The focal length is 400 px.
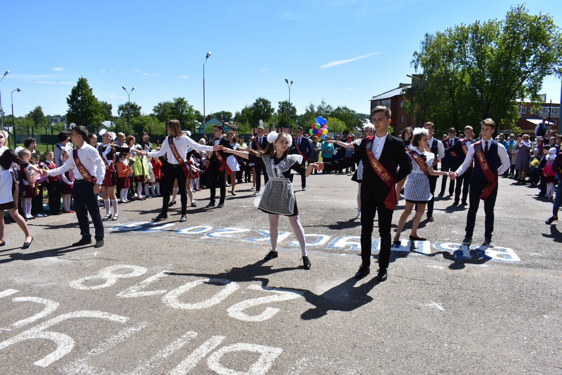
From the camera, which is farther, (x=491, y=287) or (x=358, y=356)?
(x=491, y=287)

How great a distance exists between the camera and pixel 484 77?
46.1 metres

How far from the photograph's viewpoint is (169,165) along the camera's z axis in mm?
8734

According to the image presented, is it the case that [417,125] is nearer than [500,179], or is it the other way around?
[500,179]

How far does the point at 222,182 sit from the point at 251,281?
19.3ft

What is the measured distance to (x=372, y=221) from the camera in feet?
16.6

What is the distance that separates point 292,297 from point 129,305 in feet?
5.71

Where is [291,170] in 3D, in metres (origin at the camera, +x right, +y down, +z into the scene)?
(0.15, -0.24, 5.64)

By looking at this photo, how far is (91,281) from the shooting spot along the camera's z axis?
16.3 ft

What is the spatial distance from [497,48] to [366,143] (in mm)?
49679

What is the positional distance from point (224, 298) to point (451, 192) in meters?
10.3

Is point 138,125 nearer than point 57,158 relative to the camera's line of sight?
No

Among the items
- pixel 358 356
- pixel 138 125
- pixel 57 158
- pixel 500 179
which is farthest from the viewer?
pixel 138 125

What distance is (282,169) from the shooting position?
555 centimetres

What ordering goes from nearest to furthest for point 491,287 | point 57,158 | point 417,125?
point 491,287 → point 57,158 → point 417,125

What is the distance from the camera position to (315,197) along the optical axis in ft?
39.8

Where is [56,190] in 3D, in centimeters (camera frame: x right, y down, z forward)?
(-541, 7, 969)

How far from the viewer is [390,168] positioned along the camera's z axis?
4898mm

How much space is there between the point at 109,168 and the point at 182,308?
19.2ft

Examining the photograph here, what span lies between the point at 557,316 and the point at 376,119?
9.13 feet

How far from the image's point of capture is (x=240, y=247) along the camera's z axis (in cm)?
657

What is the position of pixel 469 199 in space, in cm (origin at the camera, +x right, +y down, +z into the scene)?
(324, 20, 689)

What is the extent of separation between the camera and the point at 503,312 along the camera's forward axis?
4.09 m
